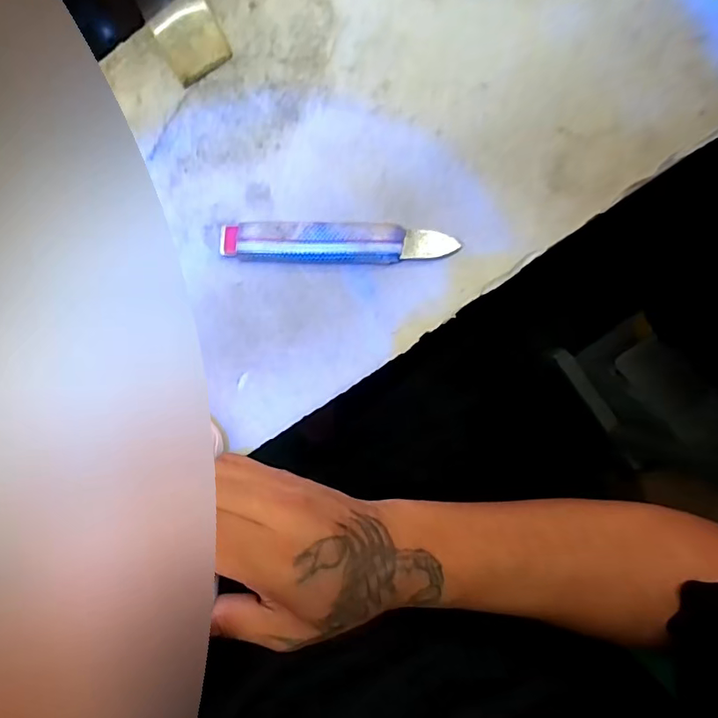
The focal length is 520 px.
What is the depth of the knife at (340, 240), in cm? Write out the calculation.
Edges: (220, 240), (461, 246)
Actual size across the view ≈ 17.1 cm
Apparent size = sqrt((461 - 220)^2 + (246 - 240)^2) = 241 px
Depth = focal length * actual size / apparent size = 520 * 17.1 / 241 = 36.9 cm
